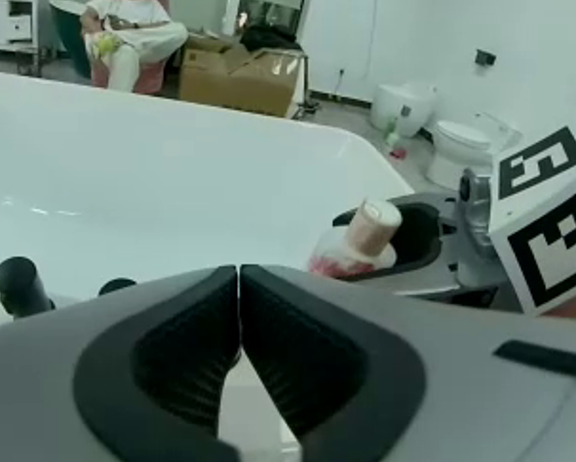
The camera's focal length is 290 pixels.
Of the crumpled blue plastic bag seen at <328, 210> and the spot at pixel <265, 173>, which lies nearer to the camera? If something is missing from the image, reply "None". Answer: None
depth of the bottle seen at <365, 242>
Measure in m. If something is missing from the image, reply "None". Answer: Approximately 0.19 meters.
